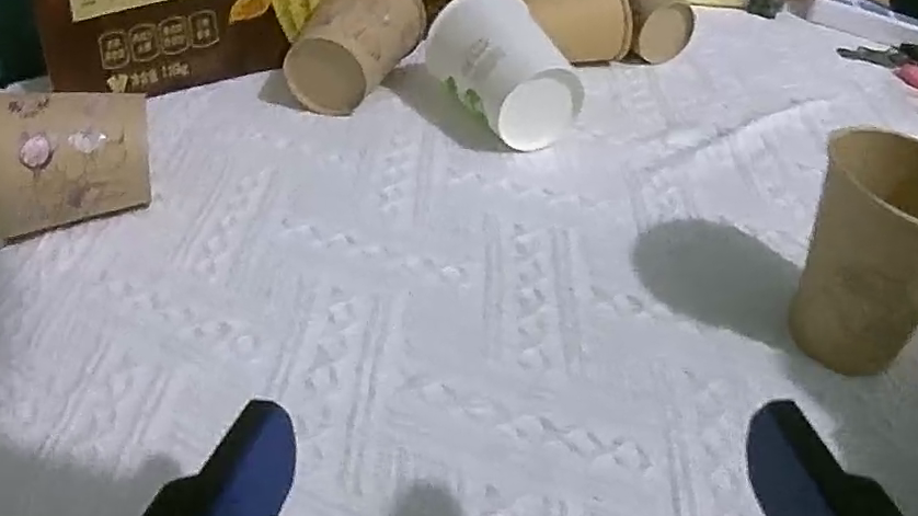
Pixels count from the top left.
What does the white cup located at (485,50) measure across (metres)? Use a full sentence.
The real width of the white cup located at (485,50) is roughly 0.059 metres.
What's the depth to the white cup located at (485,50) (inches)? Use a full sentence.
Looking through the camera, the white cup located at (485,50) is about 14.0 inches away.
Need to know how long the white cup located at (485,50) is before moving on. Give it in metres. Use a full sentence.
Measured end to end, the white cup located at (485,50) is approximately 0.101 metres.
